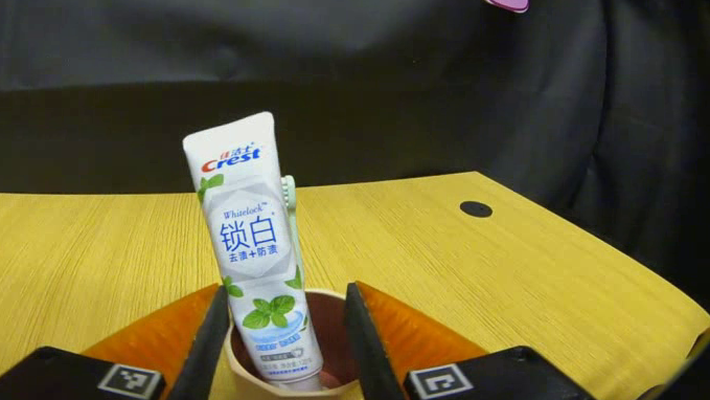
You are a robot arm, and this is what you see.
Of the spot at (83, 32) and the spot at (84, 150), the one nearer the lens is the spot at (83, 32).
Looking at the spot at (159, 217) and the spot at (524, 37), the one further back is the spot at (524, 37).
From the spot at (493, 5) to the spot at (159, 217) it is 26.2 in.
